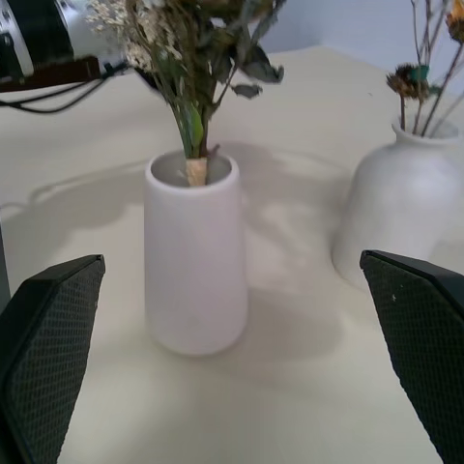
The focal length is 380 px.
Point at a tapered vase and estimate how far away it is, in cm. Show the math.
Position in the image: (193, 260)
Edges: (144, 254), (244, 252)
Apparent size = sqrt((244 - 144)**2 + (254 - 252)**2) = 100 px
True size ~ 6.6 cm
Distance from the camera = focal length * true size / apparent size = 380 * 6.6 / 100 = 25.1 cm
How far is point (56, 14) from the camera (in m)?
0.29
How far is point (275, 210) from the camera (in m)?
0.42
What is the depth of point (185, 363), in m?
0.27
